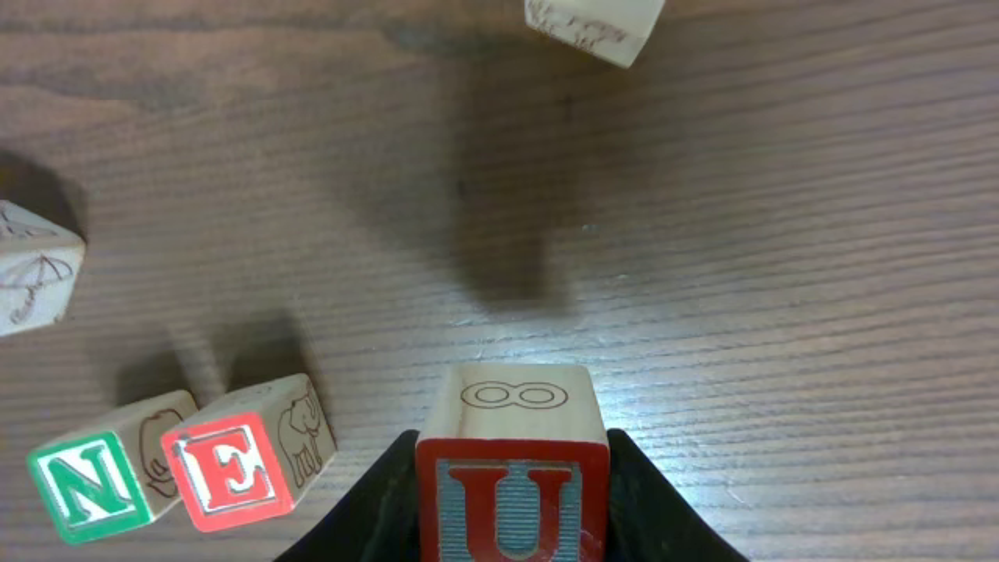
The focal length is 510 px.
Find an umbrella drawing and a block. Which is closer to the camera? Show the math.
Umbrella drawing: at (28, 275), depth ≈ 14.4 cm
Block: at (511, 445), depth ≈ 7.2 cm
Depths: 7.2 < 14.4
Answer: block
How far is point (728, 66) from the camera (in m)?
0.136
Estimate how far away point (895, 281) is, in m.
0.142
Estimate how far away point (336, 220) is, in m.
0.152
